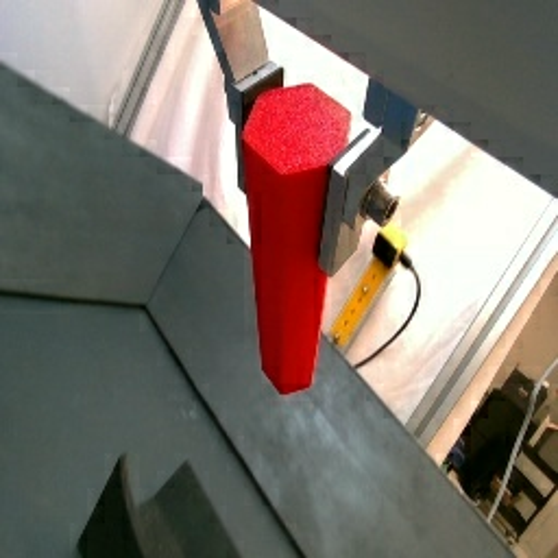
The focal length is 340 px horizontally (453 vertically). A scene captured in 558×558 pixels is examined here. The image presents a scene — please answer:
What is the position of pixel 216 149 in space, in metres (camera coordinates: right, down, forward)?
(-0.138, -0.246, 0.847)

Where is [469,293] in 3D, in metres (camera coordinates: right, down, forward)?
(0.330, 0.015, 0.566)

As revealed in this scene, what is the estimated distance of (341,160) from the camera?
113 mm

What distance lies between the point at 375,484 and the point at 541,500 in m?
4.341

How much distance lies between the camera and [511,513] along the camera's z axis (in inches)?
144.69

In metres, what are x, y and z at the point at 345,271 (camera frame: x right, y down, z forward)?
(0.142, -0.015, 0.663)

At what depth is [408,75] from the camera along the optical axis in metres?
0.073

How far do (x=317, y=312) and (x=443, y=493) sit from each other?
1.346 ft

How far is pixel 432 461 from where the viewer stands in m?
0.483

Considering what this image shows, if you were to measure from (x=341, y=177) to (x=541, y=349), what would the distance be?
510.3 cm

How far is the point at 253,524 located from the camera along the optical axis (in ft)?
1.348

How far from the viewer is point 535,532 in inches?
124.36

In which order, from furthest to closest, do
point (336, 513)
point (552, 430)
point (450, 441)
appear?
point (552, 430) > point (450, 441) > point (336, 513)

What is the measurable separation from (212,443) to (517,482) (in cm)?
453.1

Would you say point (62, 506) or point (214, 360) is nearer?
point (62, 506)

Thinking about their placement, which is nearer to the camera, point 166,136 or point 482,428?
point 166,136

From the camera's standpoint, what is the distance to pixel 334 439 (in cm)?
48.6

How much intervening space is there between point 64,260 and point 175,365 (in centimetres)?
19.1

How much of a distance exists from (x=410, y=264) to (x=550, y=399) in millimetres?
4661

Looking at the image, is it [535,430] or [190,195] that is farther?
[535,430]

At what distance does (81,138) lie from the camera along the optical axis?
48.9 centimetres

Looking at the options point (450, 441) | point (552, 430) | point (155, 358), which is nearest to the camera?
point (155, 358)

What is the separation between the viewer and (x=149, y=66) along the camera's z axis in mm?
936
